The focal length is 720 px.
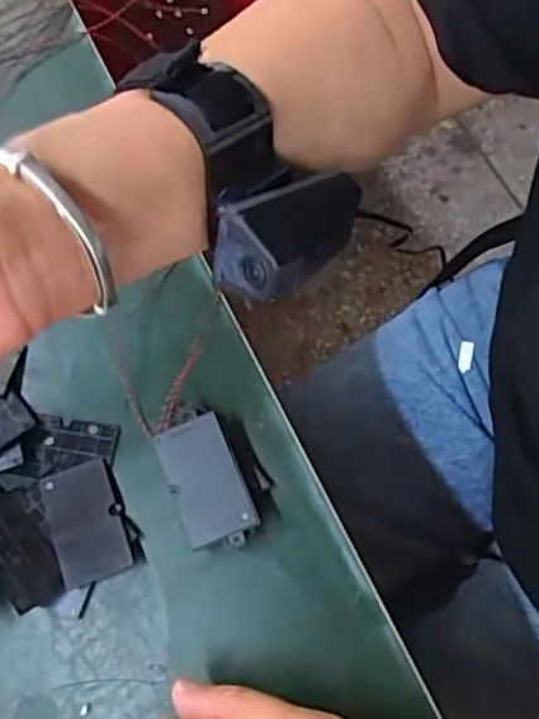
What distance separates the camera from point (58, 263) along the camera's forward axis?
0.750 ft

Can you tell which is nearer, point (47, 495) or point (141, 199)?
point (141, 199)

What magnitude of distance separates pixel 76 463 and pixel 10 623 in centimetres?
6.9

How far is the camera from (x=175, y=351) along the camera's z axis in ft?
1.08

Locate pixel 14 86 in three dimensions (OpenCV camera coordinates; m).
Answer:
(-0.134, -0.143, 0.382)

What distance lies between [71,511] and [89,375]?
63 mm

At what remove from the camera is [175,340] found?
0.33m

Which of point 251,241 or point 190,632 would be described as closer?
point 251,241

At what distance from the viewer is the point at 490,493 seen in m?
0.47

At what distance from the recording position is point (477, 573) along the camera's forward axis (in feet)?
1.57

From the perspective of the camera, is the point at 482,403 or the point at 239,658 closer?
the point at 239,658

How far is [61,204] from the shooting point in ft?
0.72

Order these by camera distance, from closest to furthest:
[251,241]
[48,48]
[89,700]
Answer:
[251,241]
[89,700]
[48,48]

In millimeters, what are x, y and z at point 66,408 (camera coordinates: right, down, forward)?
(-91, 22, 326)

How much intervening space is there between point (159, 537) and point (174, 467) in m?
0.03

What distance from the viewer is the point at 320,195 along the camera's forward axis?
0.28 metres

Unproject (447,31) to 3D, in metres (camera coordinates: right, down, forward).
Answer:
(0.073, -0.134, 0.294)

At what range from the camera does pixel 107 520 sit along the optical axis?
303 millimetres

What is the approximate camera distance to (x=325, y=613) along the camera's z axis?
292 mm

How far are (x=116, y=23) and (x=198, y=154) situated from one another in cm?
18.4

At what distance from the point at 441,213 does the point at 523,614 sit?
79.5 centimetres

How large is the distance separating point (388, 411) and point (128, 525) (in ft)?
0.71

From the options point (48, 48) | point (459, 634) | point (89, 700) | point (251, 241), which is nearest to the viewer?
point (251, 241)
